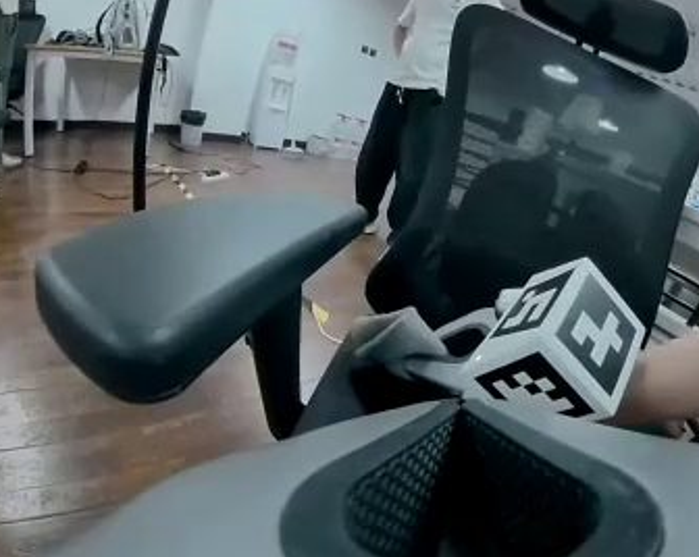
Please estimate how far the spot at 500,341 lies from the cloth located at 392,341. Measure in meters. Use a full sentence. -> The direct distance between the spot at 500,341 and the cloth located at 392,341 works out to 0.136 meters.
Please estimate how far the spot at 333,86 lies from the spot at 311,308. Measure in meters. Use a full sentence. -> The direct distance between the spot at 333,86 and the spot at 311,308 works out to 3.096 meters.
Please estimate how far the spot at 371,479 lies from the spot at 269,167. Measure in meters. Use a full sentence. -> The direct distance between the spot at 371,479 and the spot at 269,167 works out to 2.881 meters.
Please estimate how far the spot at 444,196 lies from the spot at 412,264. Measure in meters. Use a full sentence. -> The direct distance between the spot at 444,196 and the spot at 412,264 works out to 0.108 meters.
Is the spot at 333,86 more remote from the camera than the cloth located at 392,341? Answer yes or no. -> Yes
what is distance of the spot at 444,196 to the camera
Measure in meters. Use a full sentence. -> From the viewpoint of this photo, the spot at 444,196 is 0.415 meters away.
